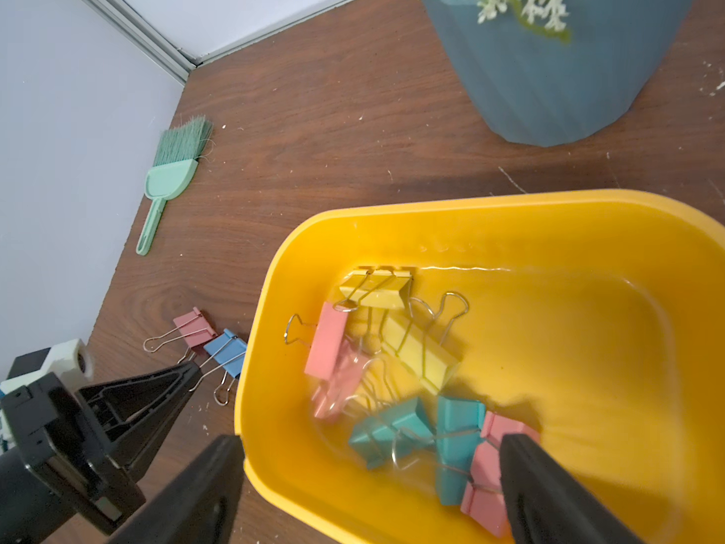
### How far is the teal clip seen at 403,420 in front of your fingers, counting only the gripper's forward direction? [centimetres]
8.2

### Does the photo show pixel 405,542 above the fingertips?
no

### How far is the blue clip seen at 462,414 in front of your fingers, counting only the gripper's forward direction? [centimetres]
7.8

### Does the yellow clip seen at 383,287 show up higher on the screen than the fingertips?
yes

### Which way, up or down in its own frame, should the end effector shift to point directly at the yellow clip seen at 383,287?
down

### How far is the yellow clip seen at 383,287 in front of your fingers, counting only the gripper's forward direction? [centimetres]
15.1

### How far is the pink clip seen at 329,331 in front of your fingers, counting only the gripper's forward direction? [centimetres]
14.3

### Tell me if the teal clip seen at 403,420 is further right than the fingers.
yes

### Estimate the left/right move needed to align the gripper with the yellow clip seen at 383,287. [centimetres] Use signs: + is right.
+1.7

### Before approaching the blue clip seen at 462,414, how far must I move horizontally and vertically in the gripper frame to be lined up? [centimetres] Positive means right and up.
[+6.1, -7.4]

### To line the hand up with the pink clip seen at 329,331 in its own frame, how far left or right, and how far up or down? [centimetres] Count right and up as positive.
[-2.2, -6.7]

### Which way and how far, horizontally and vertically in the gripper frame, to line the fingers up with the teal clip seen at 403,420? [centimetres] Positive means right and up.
[+2.7, -8.4]

